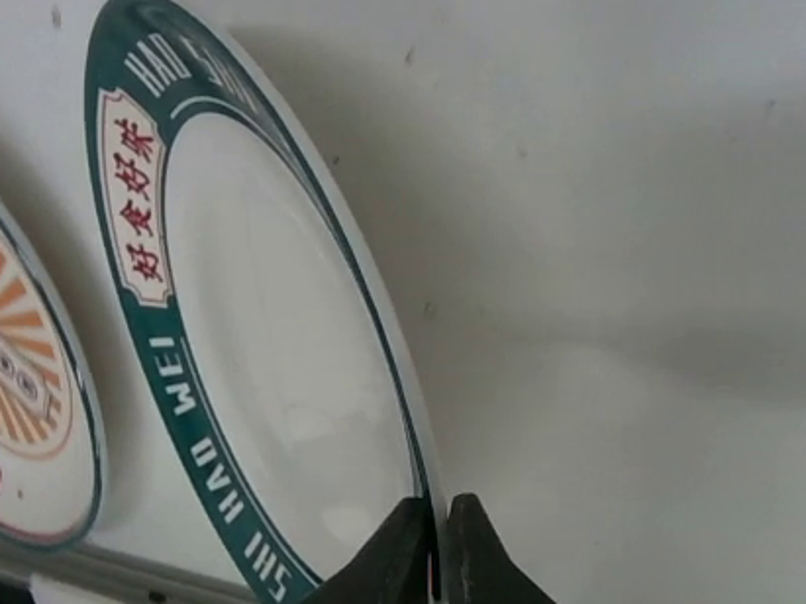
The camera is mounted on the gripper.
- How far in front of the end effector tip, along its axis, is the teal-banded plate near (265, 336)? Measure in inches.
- 3.0 inches
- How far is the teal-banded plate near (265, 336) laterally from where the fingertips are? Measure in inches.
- 2.1 inches left
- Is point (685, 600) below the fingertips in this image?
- yes
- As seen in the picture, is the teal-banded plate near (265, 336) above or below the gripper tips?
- above
